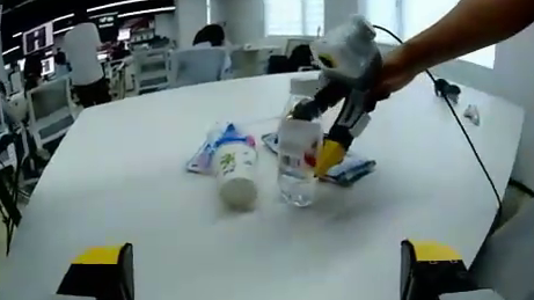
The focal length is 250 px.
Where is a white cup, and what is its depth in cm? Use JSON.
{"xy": [233, 160], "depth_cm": 34.9}
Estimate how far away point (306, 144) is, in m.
0.294
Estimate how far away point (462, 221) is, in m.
0.263
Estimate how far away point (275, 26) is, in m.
4.346
